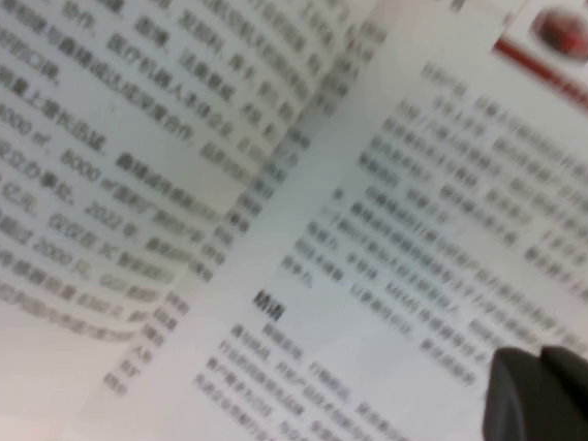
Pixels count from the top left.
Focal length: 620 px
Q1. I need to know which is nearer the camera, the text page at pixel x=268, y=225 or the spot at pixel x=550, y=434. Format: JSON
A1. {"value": "spot at pixel x=550, y=434"}

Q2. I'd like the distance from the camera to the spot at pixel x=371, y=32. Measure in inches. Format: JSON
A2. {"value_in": 6.7}

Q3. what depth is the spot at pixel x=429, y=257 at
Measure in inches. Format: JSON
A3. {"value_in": 6.4}

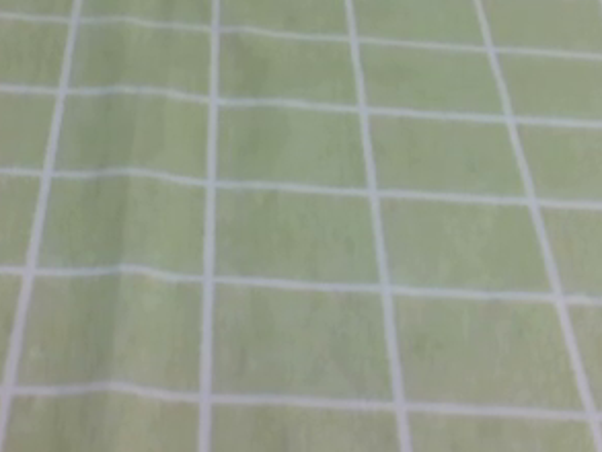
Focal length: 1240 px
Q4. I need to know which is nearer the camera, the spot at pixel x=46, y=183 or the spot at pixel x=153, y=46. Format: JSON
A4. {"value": "spot at pixel x=46, y=183"}

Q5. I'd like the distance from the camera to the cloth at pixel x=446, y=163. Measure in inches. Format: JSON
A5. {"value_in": 15.1}

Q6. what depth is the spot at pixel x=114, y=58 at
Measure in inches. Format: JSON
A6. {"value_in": 15.9}

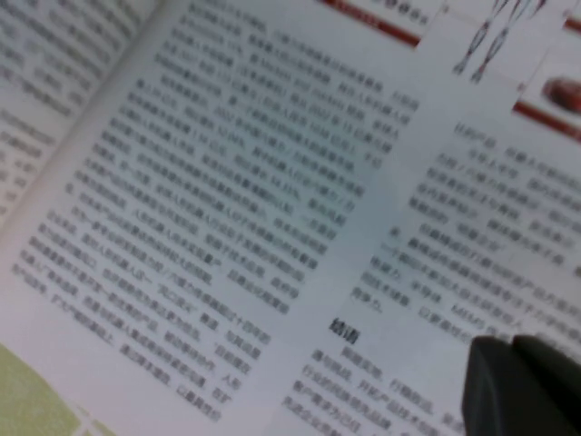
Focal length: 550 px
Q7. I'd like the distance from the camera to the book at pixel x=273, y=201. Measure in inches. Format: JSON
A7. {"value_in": 6.4}

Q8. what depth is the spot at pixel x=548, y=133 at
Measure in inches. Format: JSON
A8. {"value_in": 6.0}

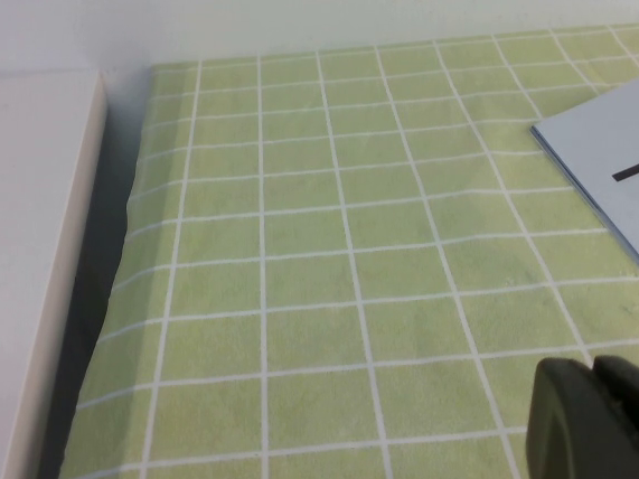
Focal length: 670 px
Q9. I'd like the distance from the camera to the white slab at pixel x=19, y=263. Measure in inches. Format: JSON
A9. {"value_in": 15.9}

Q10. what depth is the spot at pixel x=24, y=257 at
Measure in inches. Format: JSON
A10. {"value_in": 16.1}

